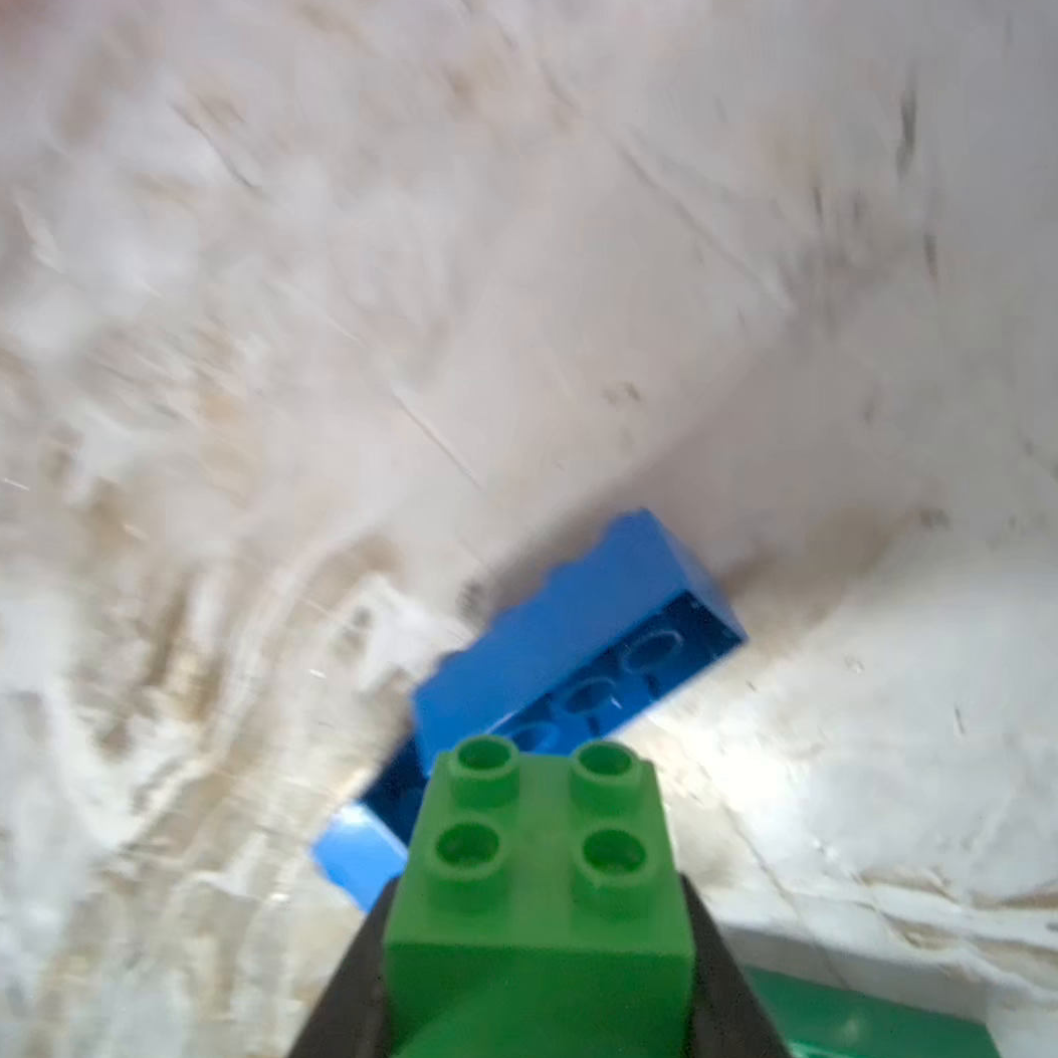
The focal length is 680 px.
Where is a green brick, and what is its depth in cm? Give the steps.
Position in the image: (542, 931)
Endpoints: (385, 935), (691, 935)
Span in the image = 691 - 385 = 306 px
True span ≈ 3.2 cm
Depth = focal length * true span / span in the image = 680 * 3.2 / 306 = 7.1 cm
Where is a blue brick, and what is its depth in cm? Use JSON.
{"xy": [628, 622], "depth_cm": 12.2}
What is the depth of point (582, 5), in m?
0.139
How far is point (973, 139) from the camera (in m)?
0.128
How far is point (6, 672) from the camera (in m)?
0.201
